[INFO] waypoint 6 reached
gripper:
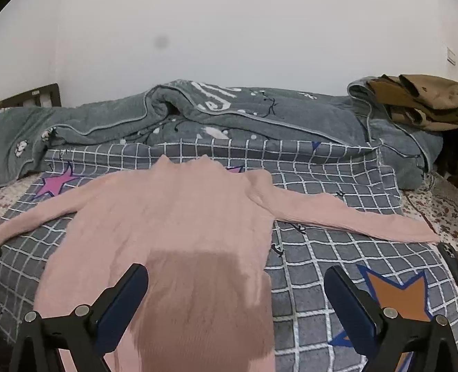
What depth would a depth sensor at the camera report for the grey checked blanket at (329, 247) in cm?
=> 27.9
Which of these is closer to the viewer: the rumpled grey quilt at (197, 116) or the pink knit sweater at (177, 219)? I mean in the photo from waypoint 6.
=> pink knit sweater
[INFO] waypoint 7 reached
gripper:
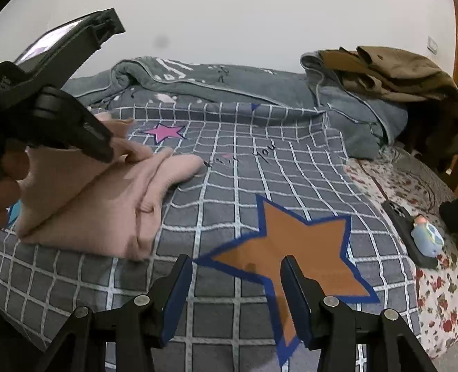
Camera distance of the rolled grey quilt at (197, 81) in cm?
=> 57.5
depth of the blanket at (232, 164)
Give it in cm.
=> 36.9
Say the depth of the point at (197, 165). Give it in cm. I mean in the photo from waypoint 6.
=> 49.8
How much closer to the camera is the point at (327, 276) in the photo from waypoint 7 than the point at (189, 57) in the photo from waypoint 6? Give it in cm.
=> 62.0
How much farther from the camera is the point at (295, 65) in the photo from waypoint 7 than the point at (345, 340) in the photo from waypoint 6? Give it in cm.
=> 64.8
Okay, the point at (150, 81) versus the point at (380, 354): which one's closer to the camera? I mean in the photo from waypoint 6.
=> point at (380, 354)
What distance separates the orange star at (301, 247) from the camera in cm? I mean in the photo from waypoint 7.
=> 20.4
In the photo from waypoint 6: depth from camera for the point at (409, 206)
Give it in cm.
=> 40.5
